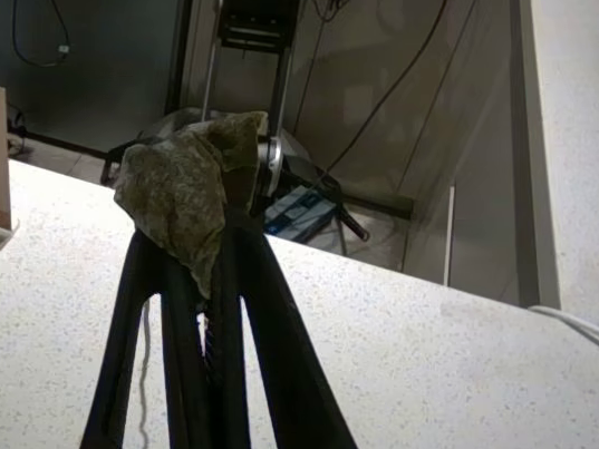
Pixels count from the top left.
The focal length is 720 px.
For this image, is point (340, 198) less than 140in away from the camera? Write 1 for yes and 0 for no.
1
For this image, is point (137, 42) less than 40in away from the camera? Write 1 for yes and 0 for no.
0
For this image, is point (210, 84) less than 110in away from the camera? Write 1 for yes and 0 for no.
1
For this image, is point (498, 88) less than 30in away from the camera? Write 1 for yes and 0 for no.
0
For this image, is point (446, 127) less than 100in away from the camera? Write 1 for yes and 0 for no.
1
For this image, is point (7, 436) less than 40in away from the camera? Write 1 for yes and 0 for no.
1
